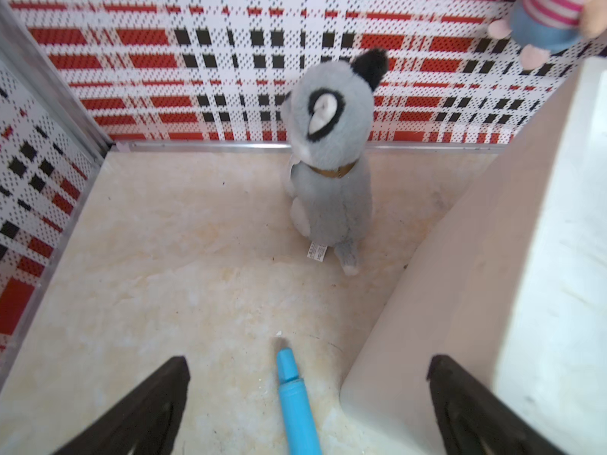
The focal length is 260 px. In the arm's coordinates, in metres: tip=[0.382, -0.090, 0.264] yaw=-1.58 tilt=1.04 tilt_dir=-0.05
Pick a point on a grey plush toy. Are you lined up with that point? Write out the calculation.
Grey plush toy: at (328, 106)
Going straight down, the gripper lands at: (293, 389)
Error right in the picture ~ 0.023 m
Error up in the picture ~ 0.212 m
Picture right, in the arm's axes = (cos(yaw), sin(yaw)) = (cos(-1.58), sin(-1.58)) = (-0.009, -1.000)
Picture up, in the arm's axes = (-sin(yaw), cos(yaw)) = (1.000, -0.009)
Move = error right * picture right + error up * picture up = 0.023 * (-0.009, -1.000) + 0.212 * (1.000, -0.009) = (0.212, -0.025) m
New position = tip + move = (0.382, -0.090) + (0.212, -0.025) = (0.594, -0.115) m
Length of the move = sqrt(0.212**2 + (-0.025)**2) = 0.213 m
Lined up (within 0.02 m)? 0.213 >= 0.02, so no
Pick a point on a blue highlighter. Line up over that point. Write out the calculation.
Blue highlighter: at (302, 440)
Going straight down, the gripper lands at: (293, 389)
Error right in the picture ~ 0.011 m
Error up in the picture ~ -0.043 m
Picture right, in the arm's axes = (cos(yaw), sin(yaw)) = (cos(-1.58), sin(-1.58)) = (-0.009, -1.000)
Picture up, in the arm's axes = (-sin(yaw), cos(yaw)) = (1.000, -0.009)
Move = error right * picture right + error up * picture up = 0.011 * (-0.009, -1.000) + (-0.043) * (1.000, -0.009) = (-0.043, -0.011) m
New position = tip + move = (0.382, -0.090) + (-0.043, -0.011) = (0.339, -0.101) m
Length of the move = sqrt((-0.043)**2 + (-0.011)**2) = 0.044 m
Lined up before the move (within 0.02 m)? 0.044 >= 0.02, so no
